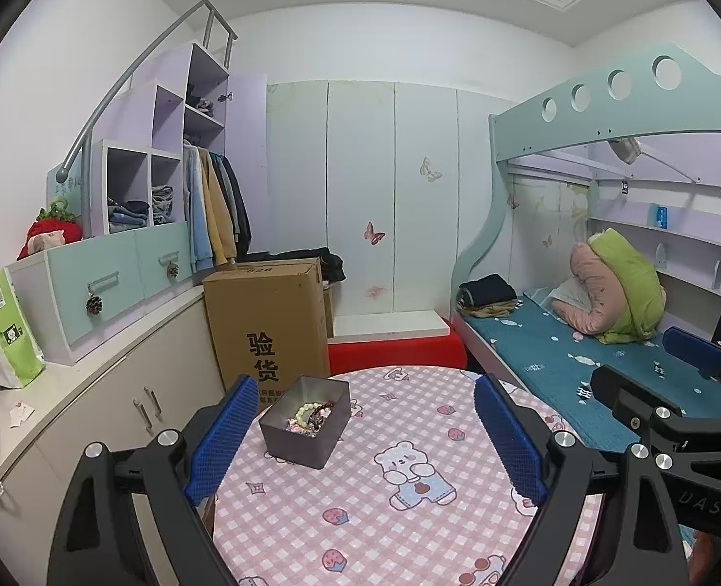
the blue mattress at column 561, row 360 camera range:
108.0 centimetres
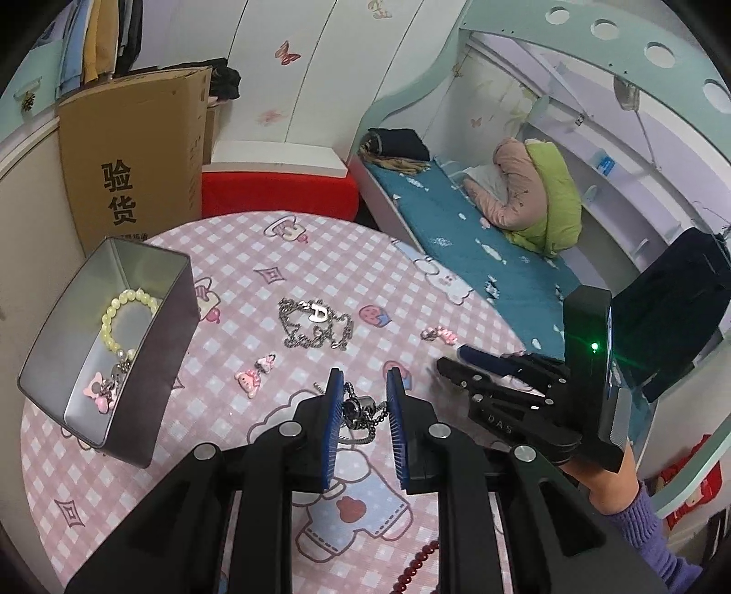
the metal box at column 137, row 329 camera range:
18.1 centimetres
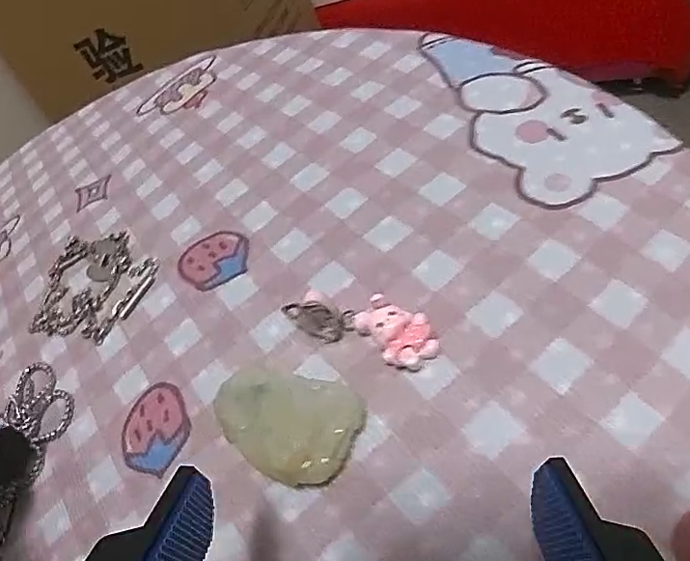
the spot at pixel column 504, row 519 camera range:
12.4 centimetres
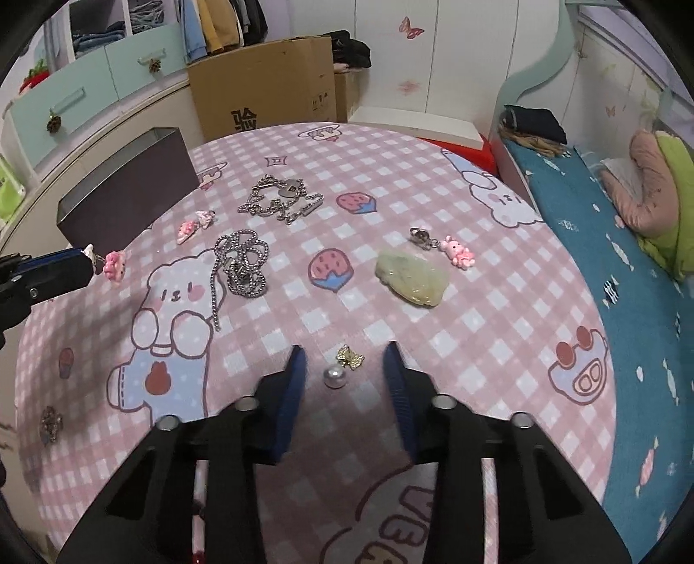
the small pink bear charm at column 114, row 264 camera range:
10.8 centimetres
